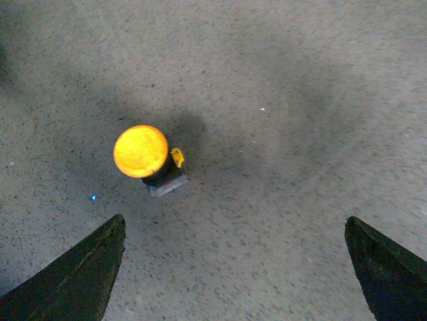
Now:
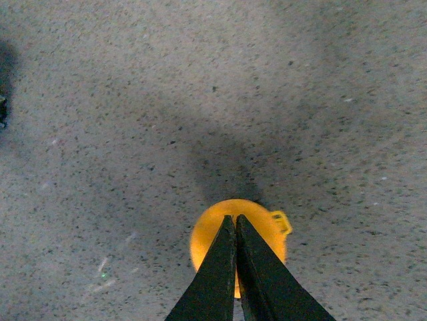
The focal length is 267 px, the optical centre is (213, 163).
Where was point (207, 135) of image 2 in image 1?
[145, 114]
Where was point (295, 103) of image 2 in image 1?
[204, 96]
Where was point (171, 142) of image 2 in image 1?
[120, 119]
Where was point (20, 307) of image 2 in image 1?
out of view
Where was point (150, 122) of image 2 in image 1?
[106, 105]
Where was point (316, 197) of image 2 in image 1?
[213, 154]
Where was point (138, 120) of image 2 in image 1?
[97, 103]
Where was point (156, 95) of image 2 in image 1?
[112, 88]
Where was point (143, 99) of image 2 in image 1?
[102, 90]
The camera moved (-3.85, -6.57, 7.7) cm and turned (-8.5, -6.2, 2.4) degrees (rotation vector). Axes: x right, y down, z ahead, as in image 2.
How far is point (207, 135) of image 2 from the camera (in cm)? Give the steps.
In image 1: (145, 114)
Lens distortion: small
Without the rotation = (145, 114) rotated by (8.5, 6.2, -2.4) degrees = (170, 76)
Shift in y = 76 − 135 = -59 px
Pixels from centre = 76 − 163 = -87 px
Depth = (focal length × move down − pixels from centre × move ahead) ÷ shift = (267 × (-6.57) − (-87) × 7.7) ÷ (-59) = (-1754.19 − (-669.9)) ÷ (-59) = -1084.29 ÷ (-59) = 18.4 cm
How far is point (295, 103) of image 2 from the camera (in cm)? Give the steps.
In image 1: (204, 96)
Lens distortion: small
Without the rotation = (204, 96) rotated by (8.5, 6.2, -2.4) degrees = (229, 52)
Shift in x = 229 − 295 = -66 px
Pixels from centre = 229 − 213 = 16 px
Depth = (focal length × move right − pixels from centre × move ahead) ÷ shift = (267 × (-3.85) − 16 × 7.7) ÷ (-66) = (-1027.95 − 123.2) ÷ (-66) = -1151.15 ÷ (-66) = 17.4 cm
